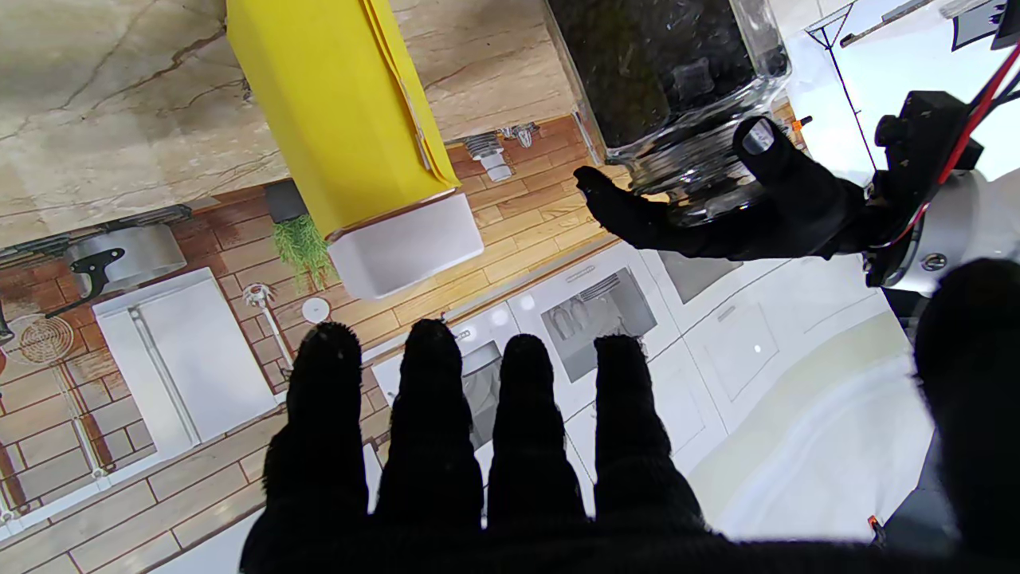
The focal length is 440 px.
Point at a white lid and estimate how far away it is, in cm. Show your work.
Location: (406, 242)
Edges: (393, 213), (418, 282)
Apparent size = √((418 - 393)² + (282 - 213)²) = 73 px
Actual size ≈ 3.2 cm
Distance = focal length · actual size / apparent size = 440 · 3.2 / 73 = 19.3 cm
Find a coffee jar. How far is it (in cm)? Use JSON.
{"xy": [664, 75], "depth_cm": 21.4}
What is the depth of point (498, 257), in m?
0.681
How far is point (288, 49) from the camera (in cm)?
16.9
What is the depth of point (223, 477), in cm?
46.7
